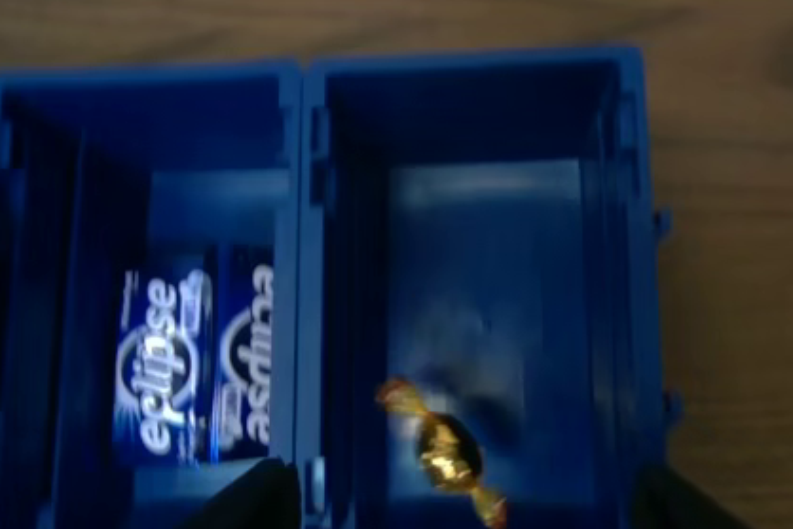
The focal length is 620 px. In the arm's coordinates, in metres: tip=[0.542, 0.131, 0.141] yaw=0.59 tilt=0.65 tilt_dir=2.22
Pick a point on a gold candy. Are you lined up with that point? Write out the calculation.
Gold candy: pixel (446, 452)
Where the gripper would land if lowered straight down: (493, 410)
Error right in the picture ≈ -0.014 m
Error up in the picture ≈ -0.011 m
Picture right, in the arm's axes = (cos(yaw), sin(yaw)) = (cos(0.59), sin(0.59)) = (0.831, 0.556)
Picture up, in the arm's axes = (-sin(yaw), cos(yaw)) = (-0.556, 0.831)
Move = error right × picture right + error up × picture up = -0.014 × (0.831, 0.556) + (-0.011) × (-0.556, 0.831) = (-0.006, -0.017) m
Target = tip + move = (0.542, 0.131) + (-0.006, -0.017) = (0.536, 0.114) m
Distance to move = √((-0.006)² + (-0.017)²) = 0.018 m
Lined up (within 0.02 m)? 0.018 < 0.02, so yes
